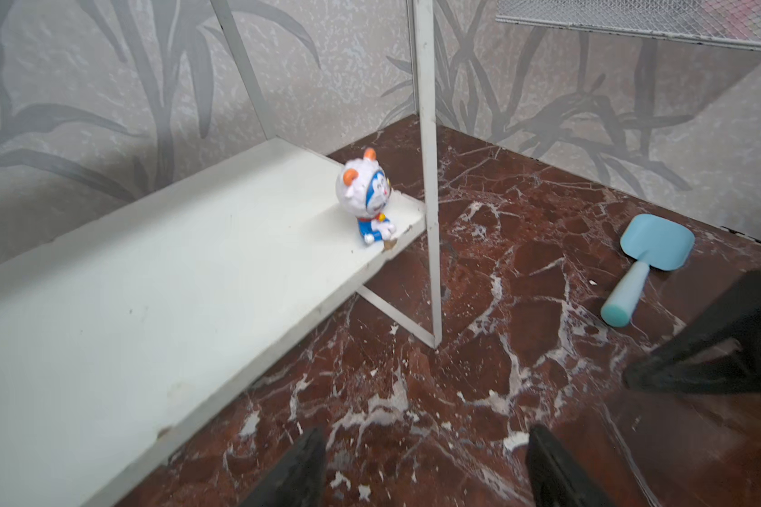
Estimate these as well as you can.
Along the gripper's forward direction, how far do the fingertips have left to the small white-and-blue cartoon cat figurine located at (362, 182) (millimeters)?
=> 102 mm.
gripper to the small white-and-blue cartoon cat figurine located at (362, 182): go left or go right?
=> Left.
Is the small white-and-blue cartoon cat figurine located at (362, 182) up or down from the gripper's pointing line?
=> Up.
